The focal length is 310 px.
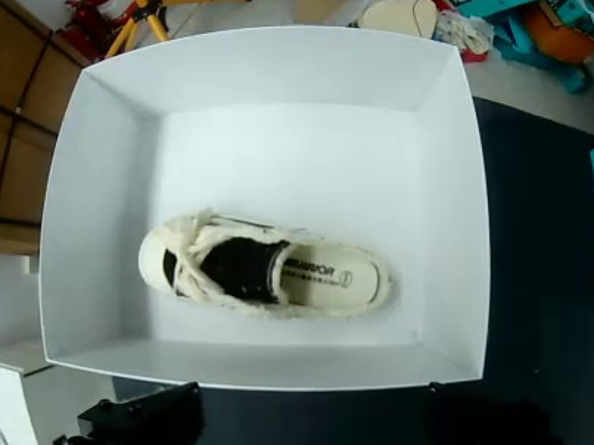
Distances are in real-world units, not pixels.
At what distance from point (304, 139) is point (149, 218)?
210mm

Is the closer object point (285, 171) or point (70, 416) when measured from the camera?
point (285, 171)

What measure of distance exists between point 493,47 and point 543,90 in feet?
1.197

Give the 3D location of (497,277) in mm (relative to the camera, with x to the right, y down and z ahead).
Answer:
(252, 59, 329)

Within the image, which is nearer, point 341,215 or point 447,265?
point 447,265

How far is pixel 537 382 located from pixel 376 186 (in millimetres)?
359

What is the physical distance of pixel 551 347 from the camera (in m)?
0.307

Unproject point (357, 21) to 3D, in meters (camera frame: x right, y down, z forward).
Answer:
(0.236, -0.878, 1.115)

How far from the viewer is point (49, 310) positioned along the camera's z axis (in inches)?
8.50

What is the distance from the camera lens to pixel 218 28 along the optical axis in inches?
49.46

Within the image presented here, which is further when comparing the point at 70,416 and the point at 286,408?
the point at 70,416

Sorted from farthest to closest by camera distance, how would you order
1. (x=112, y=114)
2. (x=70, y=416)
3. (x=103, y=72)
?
(x=70, y=416) > (x=112, y=114) > (x=103, y=72)

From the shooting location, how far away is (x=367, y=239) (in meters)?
0.343

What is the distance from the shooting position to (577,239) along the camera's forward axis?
33.4 cm

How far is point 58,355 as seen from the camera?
21.5cm

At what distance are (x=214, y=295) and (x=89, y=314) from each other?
0.547 feet

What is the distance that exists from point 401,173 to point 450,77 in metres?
0.135

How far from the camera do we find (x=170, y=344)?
31.2 cm

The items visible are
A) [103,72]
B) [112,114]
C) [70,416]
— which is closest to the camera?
[103,72]

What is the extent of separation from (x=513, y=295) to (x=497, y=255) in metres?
0.058

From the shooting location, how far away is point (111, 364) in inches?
8.23

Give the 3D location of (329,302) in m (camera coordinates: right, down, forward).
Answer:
(0.033, 0.081, 0.305)

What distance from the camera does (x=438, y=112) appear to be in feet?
0.958
